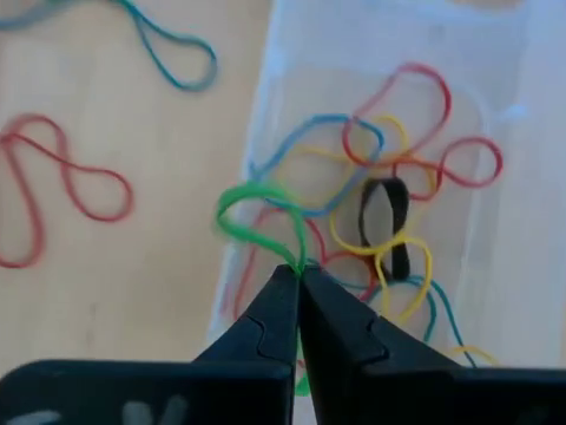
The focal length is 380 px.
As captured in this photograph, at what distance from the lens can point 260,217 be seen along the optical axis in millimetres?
202

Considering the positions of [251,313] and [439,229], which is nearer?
[251,313]

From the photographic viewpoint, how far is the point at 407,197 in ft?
0.638

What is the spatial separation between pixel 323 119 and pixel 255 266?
0.087 metres

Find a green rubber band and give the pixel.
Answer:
[249,211]

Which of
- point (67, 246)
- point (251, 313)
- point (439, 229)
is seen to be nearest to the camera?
point (251, 313)

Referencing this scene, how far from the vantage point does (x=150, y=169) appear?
0.197m

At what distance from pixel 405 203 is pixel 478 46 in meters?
0.109

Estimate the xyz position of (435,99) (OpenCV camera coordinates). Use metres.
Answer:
(0.084, -0.063, 0.220)

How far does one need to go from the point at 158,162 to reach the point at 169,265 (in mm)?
55

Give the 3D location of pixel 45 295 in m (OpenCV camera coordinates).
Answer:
(-0.123, 0.043, 0.186)

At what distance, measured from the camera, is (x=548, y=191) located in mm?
227

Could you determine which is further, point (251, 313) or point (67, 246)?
point (67, 246)

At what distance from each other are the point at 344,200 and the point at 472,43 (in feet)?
0.386

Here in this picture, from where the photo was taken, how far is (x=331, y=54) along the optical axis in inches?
8.43

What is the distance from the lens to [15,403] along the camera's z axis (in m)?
0.034

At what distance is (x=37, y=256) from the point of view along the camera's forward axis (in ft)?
0.613

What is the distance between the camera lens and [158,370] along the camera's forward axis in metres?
0.034
